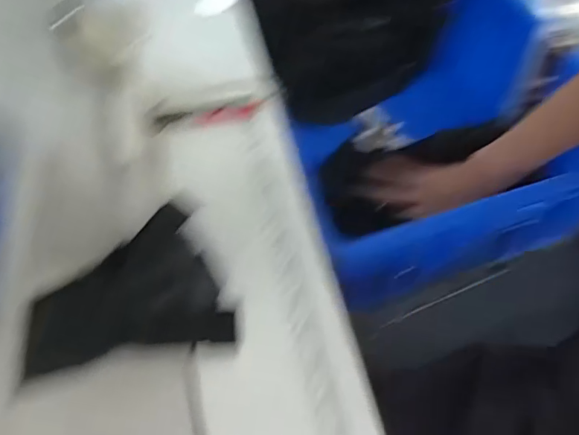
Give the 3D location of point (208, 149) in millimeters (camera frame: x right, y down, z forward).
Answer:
(-74, -62, 445)

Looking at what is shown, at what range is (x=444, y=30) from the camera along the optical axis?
0.722 metres

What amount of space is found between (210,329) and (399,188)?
33.9 cm

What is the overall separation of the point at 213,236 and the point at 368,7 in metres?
0.418

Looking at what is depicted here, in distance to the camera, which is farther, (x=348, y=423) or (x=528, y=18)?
(x=528, y=18)

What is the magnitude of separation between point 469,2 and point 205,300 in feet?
1.916

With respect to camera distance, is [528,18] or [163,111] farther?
[528,18]

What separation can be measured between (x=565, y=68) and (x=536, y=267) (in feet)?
1.433

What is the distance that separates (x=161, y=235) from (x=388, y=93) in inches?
20.76

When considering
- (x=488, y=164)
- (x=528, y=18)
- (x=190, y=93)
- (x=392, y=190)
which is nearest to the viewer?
(x=190, y=93)

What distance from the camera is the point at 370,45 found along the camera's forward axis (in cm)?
70.6

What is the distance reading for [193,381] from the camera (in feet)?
1.102

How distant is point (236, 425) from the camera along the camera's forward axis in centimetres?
32.3

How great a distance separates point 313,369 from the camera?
13.35 inches

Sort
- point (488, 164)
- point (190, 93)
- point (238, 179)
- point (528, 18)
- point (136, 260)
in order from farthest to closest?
point (528, 18), point (488, 164), point (190, 93), point (238, 179), point (136, 260)

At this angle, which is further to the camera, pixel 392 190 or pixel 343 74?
pixel 343 74

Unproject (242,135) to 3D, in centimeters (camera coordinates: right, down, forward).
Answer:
(-4.3, -7.6, 45.1)

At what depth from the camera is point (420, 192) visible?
595 millimetres

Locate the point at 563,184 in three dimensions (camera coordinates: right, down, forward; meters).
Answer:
(0.267, -0.032, 0.484)

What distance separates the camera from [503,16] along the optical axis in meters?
0.713

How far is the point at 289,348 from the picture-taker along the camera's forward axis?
346 millimetres

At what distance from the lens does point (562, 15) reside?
3.532ft

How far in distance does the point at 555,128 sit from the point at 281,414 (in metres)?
0.378
